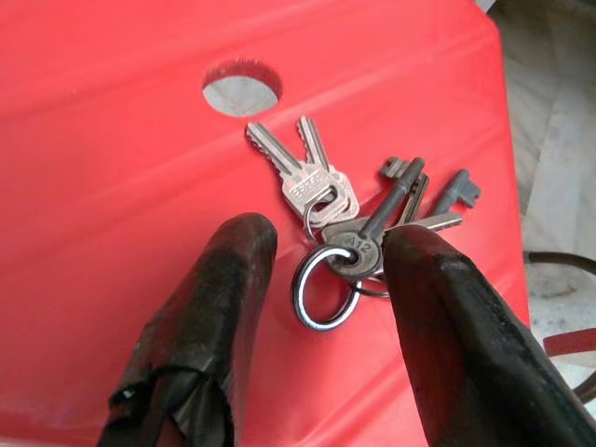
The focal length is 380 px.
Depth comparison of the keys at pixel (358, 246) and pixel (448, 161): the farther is pixel (448, 161).
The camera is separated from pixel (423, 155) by 0.159m.
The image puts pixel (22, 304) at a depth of 0.100m.
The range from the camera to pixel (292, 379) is 0.109m.
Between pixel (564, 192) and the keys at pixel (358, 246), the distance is 0.855m.
